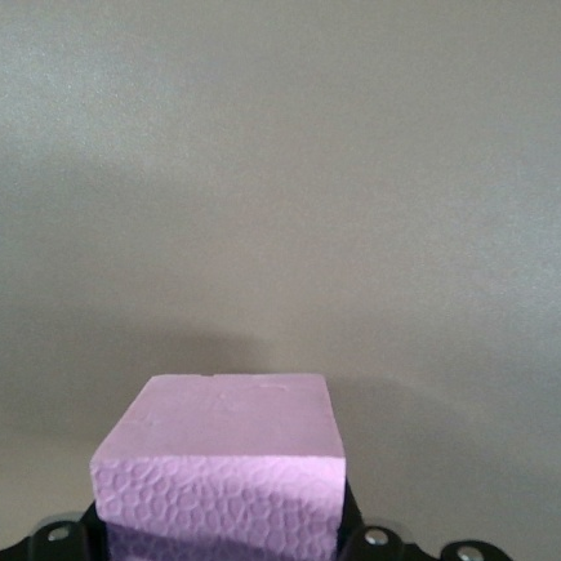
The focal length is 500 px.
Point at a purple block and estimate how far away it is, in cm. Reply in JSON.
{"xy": [217, 473], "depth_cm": 11.4}
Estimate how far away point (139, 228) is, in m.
0.225
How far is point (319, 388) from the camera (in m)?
0.163
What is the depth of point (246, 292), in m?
0.226
